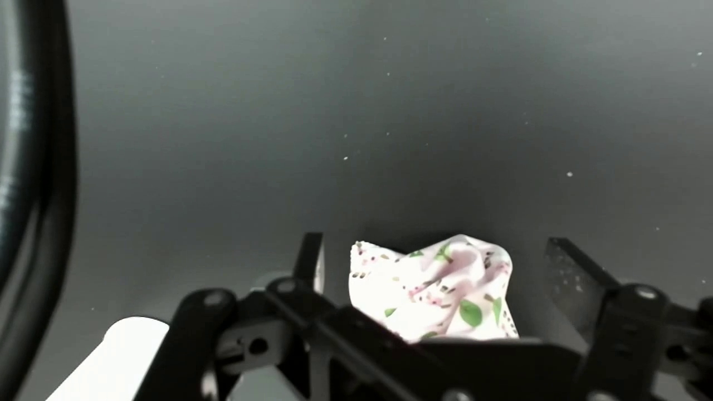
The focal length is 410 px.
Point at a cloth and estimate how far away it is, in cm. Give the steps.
Position in the image: (429, 291)
Opposite edges: (350, 295), (507, 285)
Apparent size = sqrt((507 - 350)^2 + (295 - 285)^2) = 157 px
Real size: about 9.1 cm
Distance from the camera = focal length * real size / apparent size = 410 * 9.1 / 157 = 23.8 cm
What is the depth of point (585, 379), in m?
0.07
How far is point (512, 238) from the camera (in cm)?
23.4
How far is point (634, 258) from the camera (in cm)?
22.5
